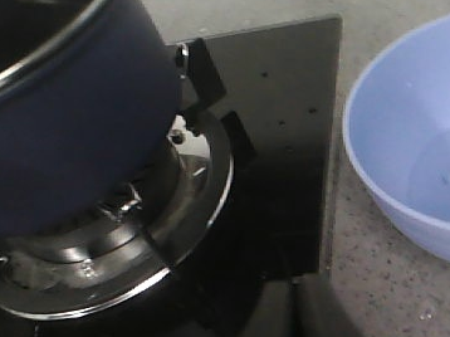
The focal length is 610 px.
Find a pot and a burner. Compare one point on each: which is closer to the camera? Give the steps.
Pot: pixel (37, 81), depth ≈ 26.3 cm
Burner: pixel (73, 270), depth ≈ 35.9 cm
Depths: 26.3 < 35.9
Closer to the camera: pot
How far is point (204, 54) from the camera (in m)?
0.406
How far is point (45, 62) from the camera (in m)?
0.261
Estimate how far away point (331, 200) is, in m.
0.361
